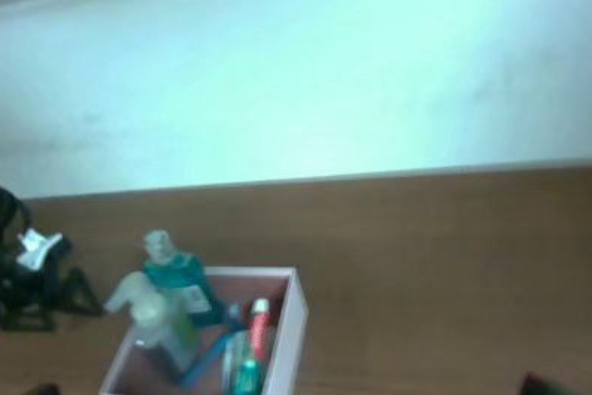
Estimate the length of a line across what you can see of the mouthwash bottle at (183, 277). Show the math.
Real size ≈ 5.8 cm
Opposite edges: (169, 292), (201, 261)
Size in pixels = √((201 - 169)² + (292 - 261)²) = 45 px
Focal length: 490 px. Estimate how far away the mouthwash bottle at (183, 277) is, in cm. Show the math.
Depth = focal length · real size / size in pixels = 490 · 5.8 / 45 = 63.2 cm
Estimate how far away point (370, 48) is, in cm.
68.4
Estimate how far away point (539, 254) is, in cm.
65.1
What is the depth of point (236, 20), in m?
0.69
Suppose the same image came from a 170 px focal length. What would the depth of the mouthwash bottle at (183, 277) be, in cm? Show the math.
Depth = focal length · real size / size in pixels = 170 · 5.8 / 45 = 21.9 cm
